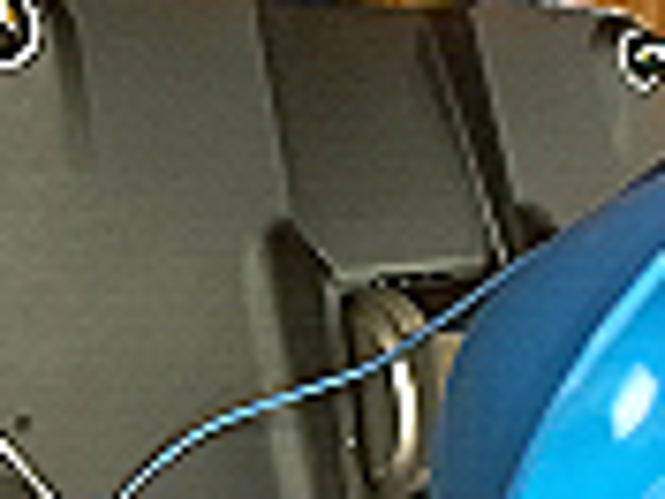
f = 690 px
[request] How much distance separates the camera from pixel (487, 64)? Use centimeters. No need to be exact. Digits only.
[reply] 57
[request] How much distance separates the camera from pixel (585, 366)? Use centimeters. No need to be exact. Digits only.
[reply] 11
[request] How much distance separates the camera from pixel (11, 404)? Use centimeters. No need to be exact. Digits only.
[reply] 37
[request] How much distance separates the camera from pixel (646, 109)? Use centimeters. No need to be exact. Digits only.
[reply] 64
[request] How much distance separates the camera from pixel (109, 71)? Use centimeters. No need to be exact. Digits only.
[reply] 44
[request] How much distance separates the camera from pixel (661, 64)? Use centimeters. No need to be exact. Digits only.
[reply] 64
